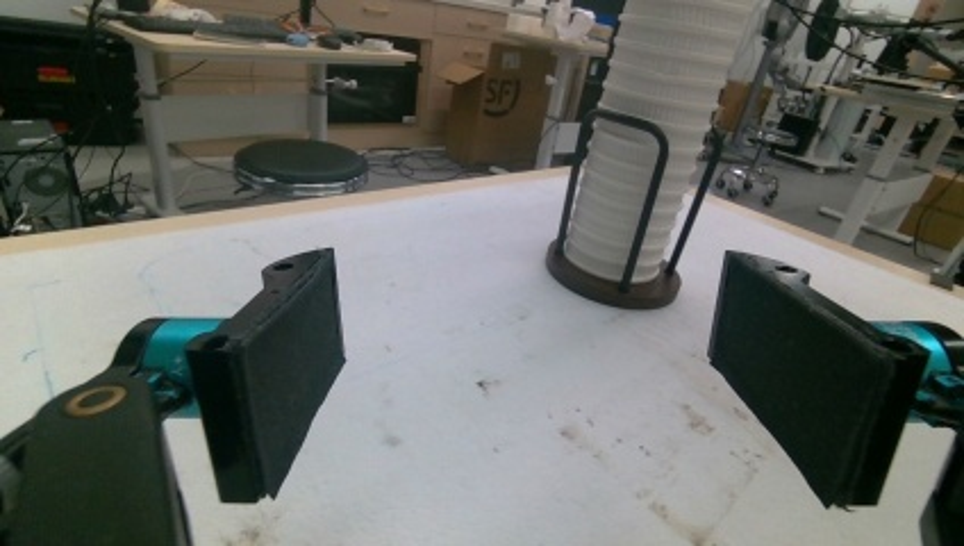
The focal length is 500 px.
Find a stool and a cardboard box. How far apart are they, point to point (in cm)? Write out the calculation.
Stool: pixel (292, 167), depth: about 115.3 cm
Cardboard box: pixel (501, 94), depth: about 257.3 cm
Offset in the image plane: about 87.3 cm
Depth offset = 257.3 - 115.3 = 142.0 cm
Total distance = sqrt(offset in the image plane^2 + depth offset^2) = sqrt(87.3^2 + 142.0^2) = 166.7 cm
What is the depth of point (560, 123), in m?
2.320
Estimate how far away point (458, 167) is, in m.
2.738
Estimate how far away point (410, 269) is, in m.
0.364
